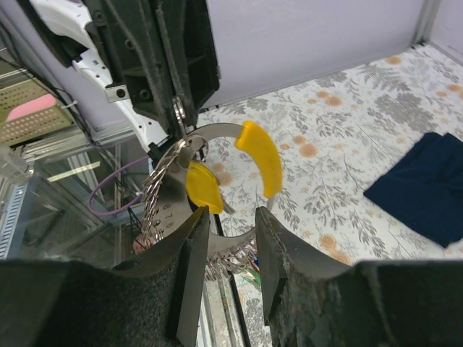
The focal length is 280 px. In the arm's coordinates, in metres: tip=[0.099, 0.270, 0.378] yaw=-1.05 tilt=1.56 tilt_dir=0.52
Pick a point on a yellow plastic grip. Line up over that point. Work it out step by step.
Yellow plastic grip: pixel (203, 191)
Spot straight below the gripper: (279, 338)
Offset right in the image: about -0.010 m
Offset up in the image: about 0.002 m
Image right, in the arm's axes = (cos(yaw), sin(yaw)) = (cos(-1.05), sin(-1.05)) = (0.498, -0.867)
Image up, in the arm's axes = (-sin(yaw), cos(yaw)) = (0.867, 0.498)
Move = offset right * image right + offset up * image up = -0.010 * (0.498, -0.867) + 0.002 * (0.867, 0.498) = (-0.003, 0.010) m
Goal = tip + move = (0.099, 0.270) + (-0.003, 0.010) = (0.096, 0.280) m
Length of the move = sqrt((-0.003)^2 + 0.010^2) = 0.010 m
Lined up before moving (within 0.02 m)? 0.010 < 0.02, so yes
